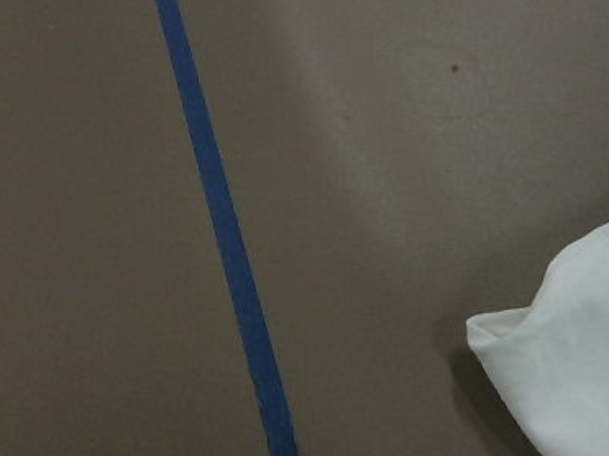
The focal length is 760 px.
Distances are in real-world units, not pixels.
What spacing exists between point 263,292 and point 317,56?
0.121 m

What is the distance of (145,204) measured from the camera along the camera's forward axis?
0.310 m

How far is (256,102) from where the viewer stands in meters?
0.336

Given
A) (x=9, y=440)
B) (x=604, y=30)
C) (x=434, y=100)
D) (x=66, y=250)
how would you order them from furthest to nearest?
(x=604, y=30) → (x=434, y=100) → (x=66, y=250) → (x=9, y=440)

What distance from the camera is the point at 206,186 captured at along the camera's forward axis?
31.4 cm

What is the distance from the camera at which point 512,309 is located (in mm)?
294

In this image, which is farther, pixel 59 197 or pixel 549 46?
pixel 549 46

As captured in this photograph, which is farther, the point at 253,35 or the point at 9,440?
the point at 253,35

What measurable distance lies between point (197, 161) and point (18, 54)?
0.101 m

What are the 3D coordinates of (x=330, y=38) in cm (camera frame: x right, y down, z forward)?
(1.2, -8.9, 35.6)

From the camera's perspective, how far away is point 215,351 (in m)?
0.281

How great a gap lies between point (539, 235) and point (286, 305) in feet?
0.354

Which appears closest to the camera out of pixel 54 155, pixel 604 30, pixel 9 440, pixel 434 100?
pixel 9 440

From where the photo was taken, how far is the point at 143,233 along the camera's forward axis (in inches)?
11.94

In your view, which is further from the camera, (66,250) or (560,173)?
(560,173)

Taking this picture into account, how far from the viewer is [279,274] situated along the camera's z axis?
29.6 centimetres

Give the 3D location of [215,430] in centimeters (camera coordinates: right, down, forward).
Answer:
(-3.1, 7.0, 26.7)

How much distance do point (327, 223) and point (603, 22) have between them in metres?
0.180

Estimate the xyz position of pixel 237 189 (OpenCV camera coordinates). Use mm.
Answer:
(-28, -16, 314)

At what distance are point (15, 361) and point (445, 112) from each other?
0.202 m

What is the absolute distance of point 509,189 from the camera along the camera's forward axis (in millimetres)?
319

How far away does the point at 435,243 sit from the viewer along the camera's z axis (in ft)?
1.002

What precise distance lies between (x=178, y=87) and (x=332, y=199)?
0.088 metres
